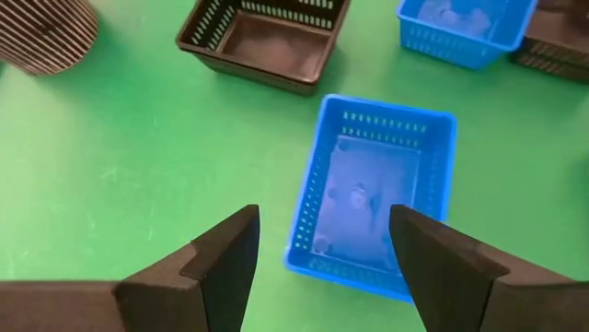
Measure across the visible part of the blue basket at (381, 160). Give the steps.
Real size ≈ 14.9 cm
Opposite edges: (352, 285), (397, 105)
Size in pixels = √((397 - 352)² + (285 - 105)²) = 186 px
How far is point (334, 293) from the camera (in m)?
0.278
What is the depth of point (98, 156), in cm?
34.5
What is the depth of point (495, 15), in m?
0.333
